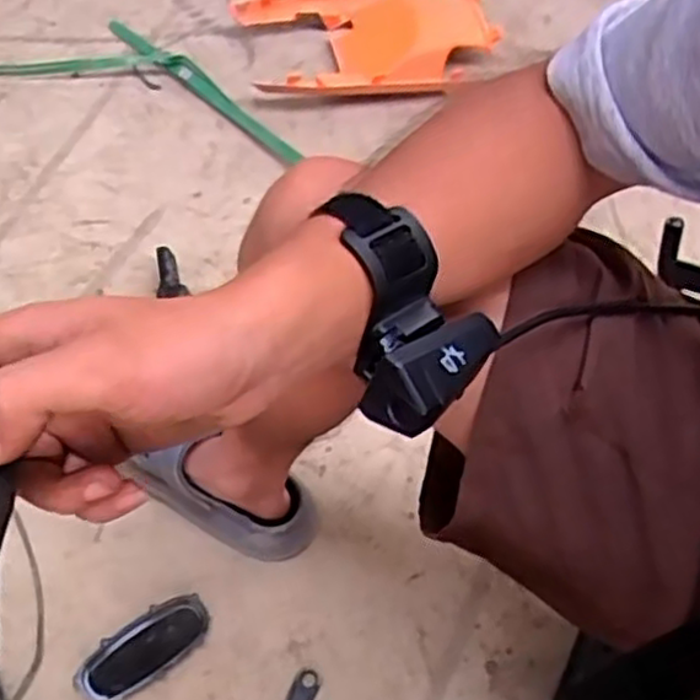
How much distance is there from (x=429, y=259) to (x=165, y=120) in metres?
0.93

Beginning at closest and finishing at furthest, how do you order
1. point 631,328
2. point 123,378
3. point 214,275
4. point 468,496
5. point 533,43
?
point 123,378 → point 631,328 → point 468,496 → point 214,275 → point 533,43

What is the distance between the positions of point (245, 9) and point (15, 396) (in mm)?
1179

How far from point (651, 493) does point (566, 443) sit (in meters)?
0.05

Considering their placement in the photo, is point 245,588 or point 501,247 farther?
point 245,588

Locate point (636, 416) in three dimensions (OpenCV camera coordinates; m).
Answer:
(0.145, 0.035, 0.427)

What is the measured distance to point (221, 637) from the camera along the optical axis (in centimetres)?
73.3

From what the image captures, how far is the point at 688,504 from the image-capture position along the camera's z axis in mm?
431

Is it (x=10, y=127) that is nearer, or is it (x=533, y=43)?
(x=10, y=127)

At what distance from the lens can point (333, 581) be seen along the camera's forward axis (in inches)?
30.70

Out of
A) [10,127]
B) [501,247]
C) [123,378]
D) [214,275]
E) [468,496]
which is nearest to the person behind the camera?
[123,378]

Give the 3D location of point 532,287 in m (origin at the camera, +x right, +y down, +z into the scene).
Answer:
(0.092, -0.031, 0.425)

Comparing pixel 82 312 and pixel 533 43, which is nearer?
pixel 82 312

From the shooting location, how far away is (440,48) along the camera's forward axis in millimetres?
1229

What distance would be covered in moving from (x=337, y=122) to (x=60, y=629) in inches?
31.17

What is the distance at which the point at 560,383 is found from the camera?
0.42 meters

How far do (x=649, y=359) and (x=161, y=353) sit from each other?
27.1 centimetres

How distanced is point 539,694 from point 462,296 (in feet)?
1.57

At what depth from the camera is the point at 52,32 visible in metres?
1.30

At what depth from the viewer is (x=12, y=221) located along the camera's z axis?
3.436ft

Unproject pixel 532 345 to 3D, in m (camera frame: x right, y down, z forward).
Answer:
(0.092, -0.001, 0.422)

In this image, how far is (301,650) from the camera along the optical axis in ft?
2.41

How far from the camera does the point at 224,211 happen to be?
1.07 metres
